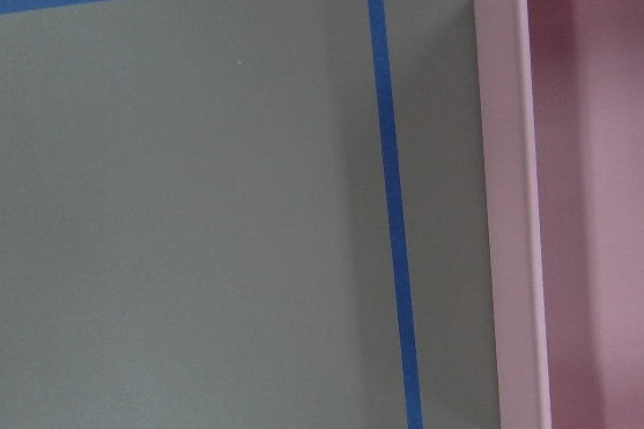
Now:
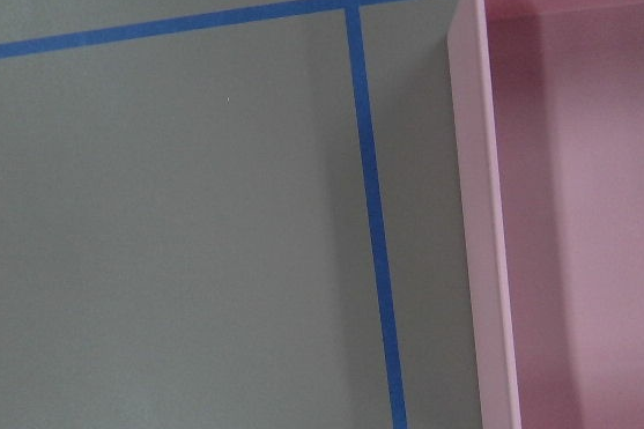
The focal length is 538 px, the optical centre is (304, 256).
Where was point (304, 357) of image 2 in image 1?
[316, 337]
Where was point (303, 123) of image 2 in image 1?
[319, 89]
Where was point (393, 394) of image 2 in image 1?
[408, 377]
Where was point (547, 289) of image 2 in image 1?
[571, 270]
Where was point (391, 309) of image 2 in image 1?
[407, 288]
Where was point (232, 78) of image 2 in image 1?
[245, 40]
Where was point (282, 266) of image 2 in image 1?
[294, 241]
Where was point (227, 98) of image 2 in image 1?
[238, 62]
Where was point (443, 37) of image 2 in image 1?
[470, 0]
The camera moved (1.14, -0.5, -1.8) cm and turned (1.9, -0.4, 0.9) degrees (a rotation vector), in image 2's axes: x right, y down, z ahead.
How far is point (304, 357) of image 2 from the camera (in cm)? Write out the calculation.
Same point in image 1: (316, 337)
Lens distortion: small
With the camera's turn undone = (316, 337) rotated by (-1.9, 0.4, -0.9) degrees = (321, 355)
Parallax in x = 321 − 304 = 17 px
Pixels from centre = 321 − 304 = 17 px
Depth = (focal length × move right − pixels from centre × move ahead) / parallax = (538 × 1.14 − 17 × (-1.8)) / 17 = (613.32 − (-30.6)) / 17 = 643.92 / 17 = 37.9 cm
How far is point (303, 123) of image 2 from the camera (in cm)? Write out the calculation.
Same point in image 1: (319, 89)
Lens distortion: small
With the camera's turn undone = (319, 89) rotated by (-1.9, 0.4, -0.9) degrees = (320, 108)
Parallax in x = 320 − 303 = 17 px
Pixels from centre = 320 − 304 = 16 px
Depth = (focal length × move right − pixels from centre × move ahead) / parallax = (538 × 1.14 − 16 × (-1.8)) / 17 = (613.32 − (-28.8)) / 17 = 642.12 / 17 = 37.8 cm
